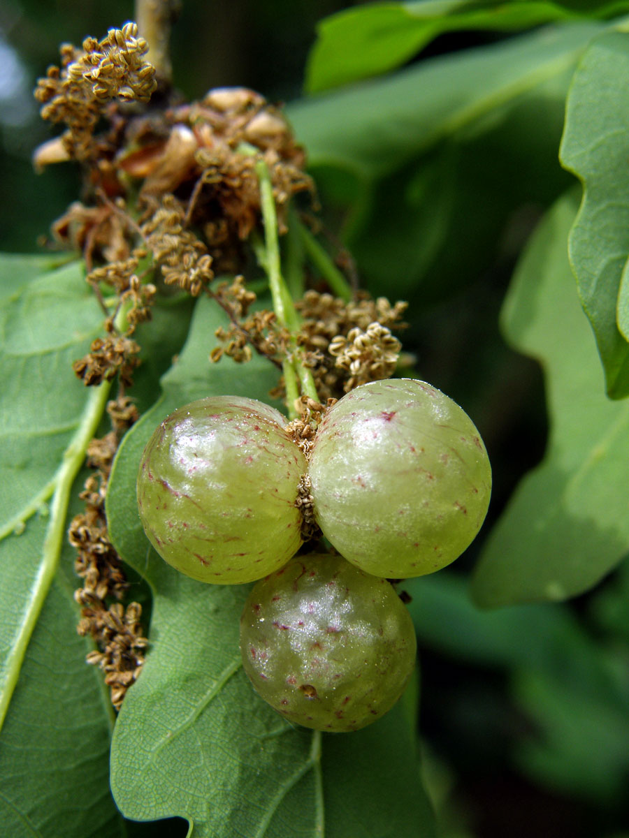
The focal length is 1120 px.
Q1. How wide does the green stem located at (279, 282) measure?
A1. Approximately 0.1 cm.

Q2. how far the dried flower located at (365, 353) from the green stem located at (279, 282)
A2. Approximately 0.9 cm.

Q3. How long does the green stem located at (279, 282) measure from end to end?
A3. Approximately 1.9 cm.

